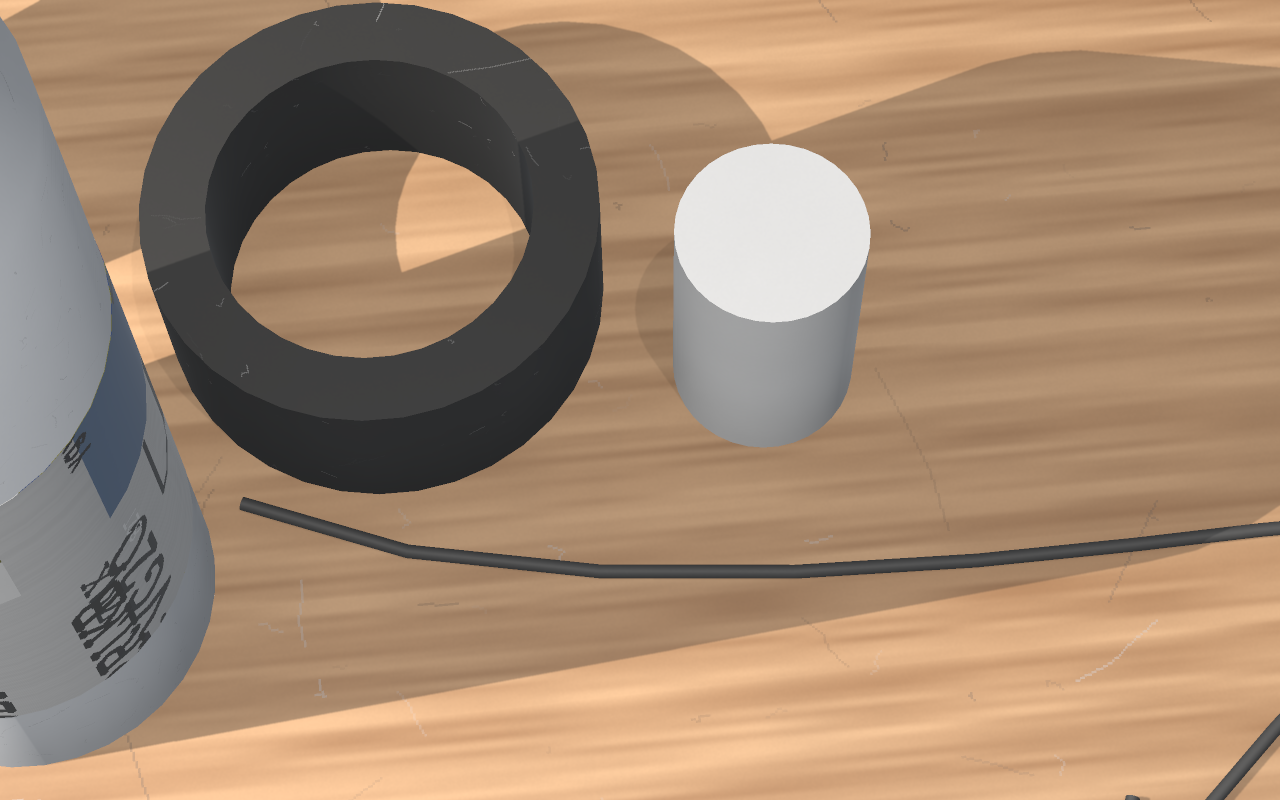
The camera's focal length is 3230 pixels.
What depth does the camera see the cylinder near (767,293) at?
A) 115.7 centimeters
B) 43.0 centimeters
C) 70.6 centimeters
C
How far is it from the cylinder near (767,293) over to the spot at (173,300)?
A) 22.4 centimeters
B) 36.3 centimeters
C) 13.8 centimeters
C
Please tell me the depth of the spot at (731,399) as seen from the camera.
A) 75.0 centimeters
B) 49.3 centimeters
A
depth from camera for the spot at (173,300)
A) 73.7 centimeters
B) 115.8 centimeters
A
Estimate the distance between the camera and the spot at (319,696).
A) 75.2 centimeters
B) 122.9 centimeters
A
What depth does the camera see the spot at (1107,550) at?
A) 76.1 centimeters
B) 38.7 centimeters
A
